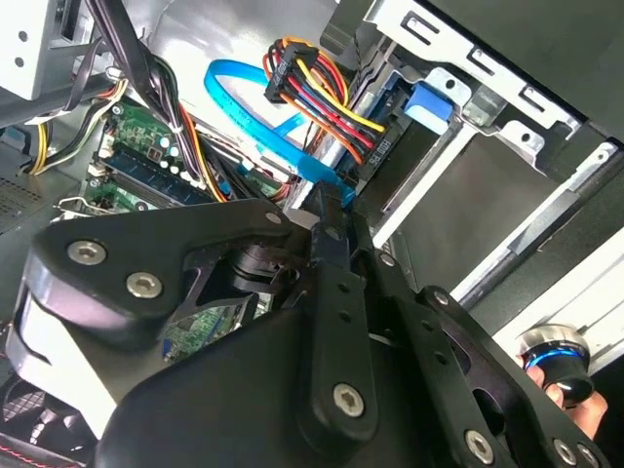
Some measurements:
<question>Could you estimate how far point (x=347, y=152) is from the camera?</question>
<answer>16.4 centimetres</answer>
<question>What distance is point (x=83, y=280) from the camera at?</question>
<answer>6.5 centimetres</answer>
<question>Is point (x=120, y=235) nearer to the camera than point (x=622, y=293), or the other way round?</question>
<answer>point (x=120, y=235)</answer>
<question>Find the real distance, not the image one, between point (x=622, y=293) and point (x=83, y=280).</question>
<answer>44.8 centimetres</answer>
